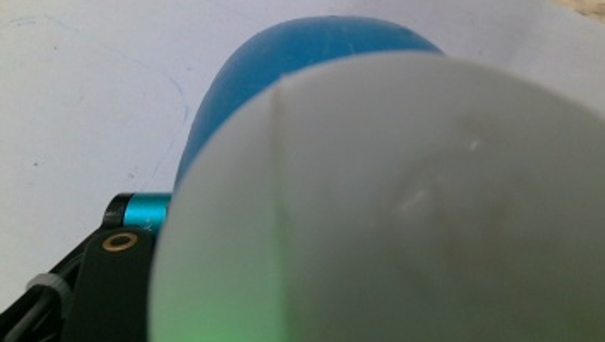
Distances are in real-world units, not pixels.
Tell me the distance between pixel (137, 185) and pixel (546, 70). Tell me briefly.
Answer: It comes to 29.9 cm.
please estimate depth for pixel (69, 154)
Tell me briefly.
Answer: It's about 25.6 cm away.
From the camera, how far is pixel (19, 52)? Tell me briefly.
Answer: About 27.6 cm from the camera.
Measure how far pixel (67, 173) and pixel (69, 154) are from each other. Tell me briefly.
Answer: Just about 1.4 cm.
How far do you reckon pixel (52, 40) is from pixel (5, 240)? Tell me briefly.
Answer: It's about 15.3 cm.
